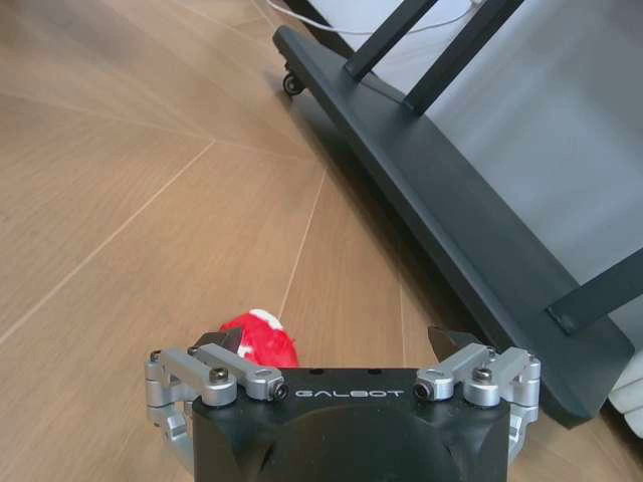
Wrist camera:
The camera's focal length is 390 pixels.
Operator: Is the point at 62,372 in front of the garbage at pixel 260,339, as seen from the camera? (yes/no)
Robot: yes
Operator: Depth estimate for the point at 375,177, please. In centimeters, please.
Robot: Approximately 50.7 cm.
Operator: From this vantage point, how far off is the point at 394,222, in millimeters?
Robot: Looks like 613 mm.
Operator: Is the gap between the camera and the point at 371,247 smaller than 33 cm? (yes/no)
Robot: no
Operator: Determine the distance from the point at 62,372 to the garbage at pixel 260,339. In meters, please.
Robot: That's roughly 0.112 m.
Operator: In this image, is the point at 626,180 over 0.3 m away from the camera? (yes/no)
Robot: yes
